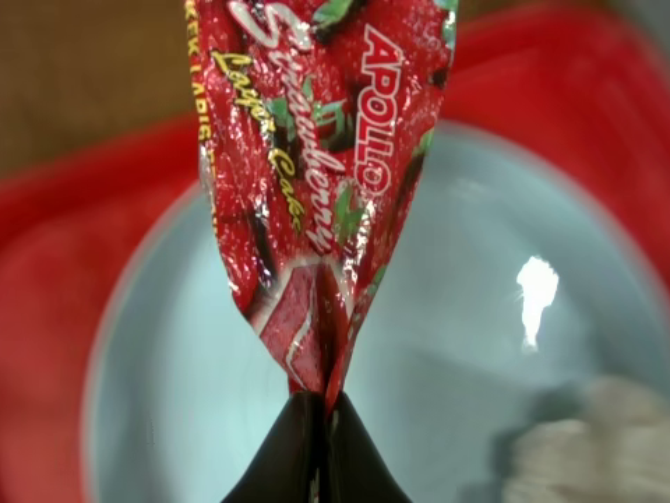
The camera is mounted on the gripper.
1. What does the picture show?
A black gripper holds a crumpled red Apollo strawberry layer cake wrapper above a pale round plate on a red tray.
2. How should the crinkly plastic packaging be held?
Pinch it firmly by a gathered end.
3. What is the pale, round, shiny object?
It looks like a plate or shallow dish.
4. Can you tell how far the point at x=423, y=119 is from the camera? (in metres) Answer in a sentence.
The depth is 0.081 metres.
